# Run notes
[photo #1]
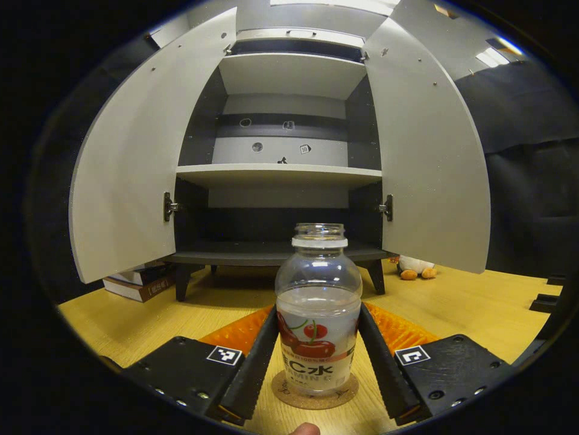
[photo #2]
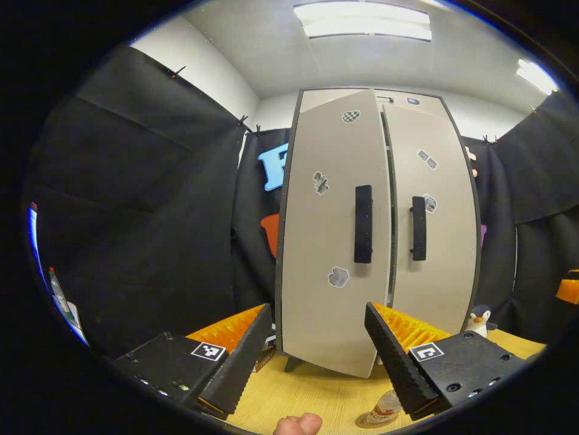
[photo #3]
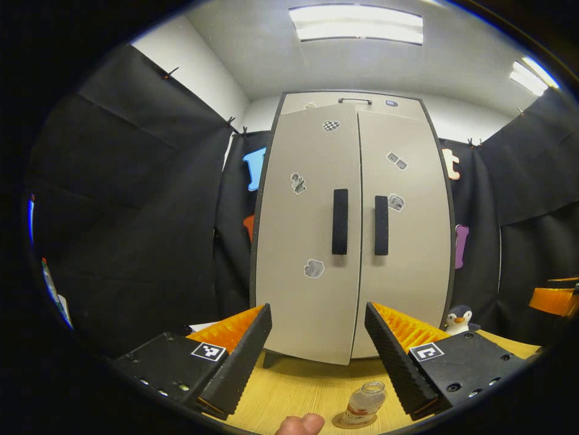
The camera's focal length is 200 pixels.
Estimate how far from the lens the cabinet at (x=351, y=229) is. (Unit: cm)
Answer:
Roughly 40 cm
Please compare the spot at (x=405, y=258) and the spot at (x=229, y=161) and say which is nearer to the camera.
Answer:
The spot at (x=405, y=258)
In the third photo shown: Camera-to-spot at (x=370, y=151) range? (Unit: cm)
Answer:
Roughly 43 cm
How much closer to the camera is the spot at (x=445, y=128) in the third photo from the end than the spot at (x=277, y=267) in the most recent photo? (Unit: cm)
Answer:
23 cm
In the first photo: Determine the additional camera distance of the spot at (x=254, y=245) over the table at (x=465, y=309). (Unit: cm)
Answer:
Roughly 29 cm
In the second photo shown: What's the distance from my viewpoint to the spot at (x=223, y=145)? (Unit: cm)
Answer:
Roughly 104 cm
